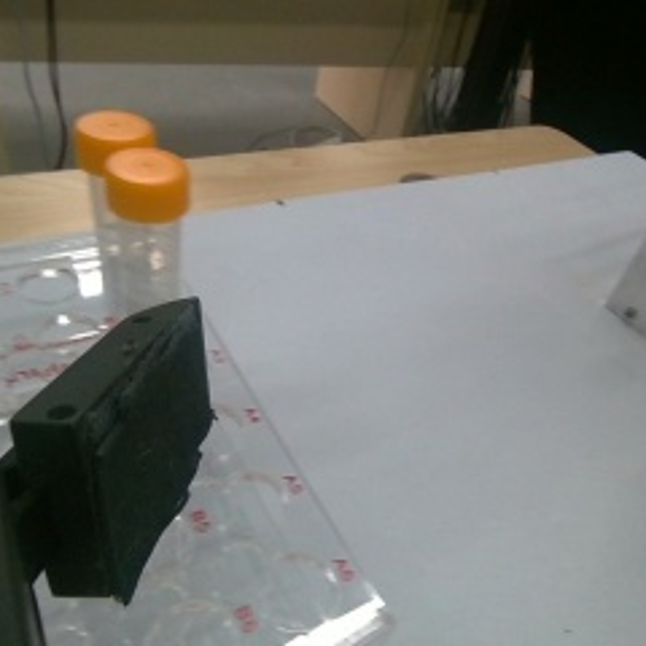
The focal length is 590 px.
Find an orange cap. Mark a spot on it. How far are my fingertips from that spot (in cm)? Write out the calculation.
Where the fingertips would meet: at (429, 356), depth ≈ 11.2 cm
Orange cap: at (114, 130), depth ≈ 15.9 cm
Forward = object depth - fingertip depth = 15.9 - 11.2 = 4.7 cm
Right of the fingertips ≈ -8.1 cm
Down from the fingertips ≈ -5.9 cm
Straight-line distance = √(forward² + right² + down²) = √(4.7² + (-8.1)² + (-5.9)²) = 11.1 cm
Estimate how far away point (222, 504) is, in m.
0.140
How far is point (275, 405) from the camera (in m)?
0.253
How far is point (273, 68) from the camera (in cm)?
241.8
